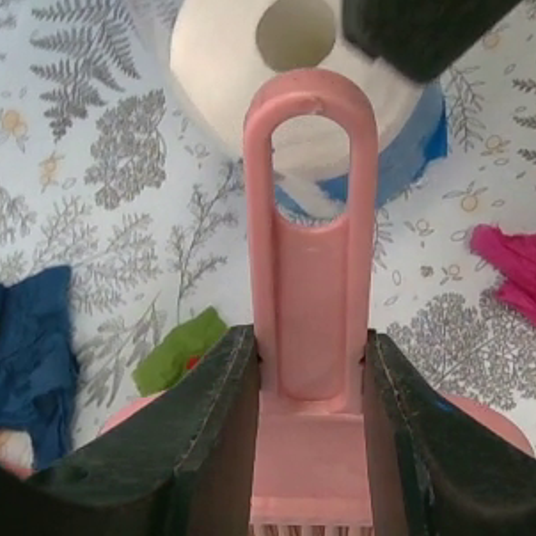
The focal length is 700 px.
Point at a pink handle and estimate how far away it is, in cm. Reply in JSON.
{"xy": [309, 272], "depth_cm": 12.9}
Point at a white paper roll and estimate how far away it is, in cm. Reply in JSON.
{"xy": [258, 16], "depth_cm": 28.5}
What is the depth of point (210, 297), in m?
0.387
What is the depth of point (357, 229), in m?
0.121
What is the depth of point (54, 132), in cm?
42.3
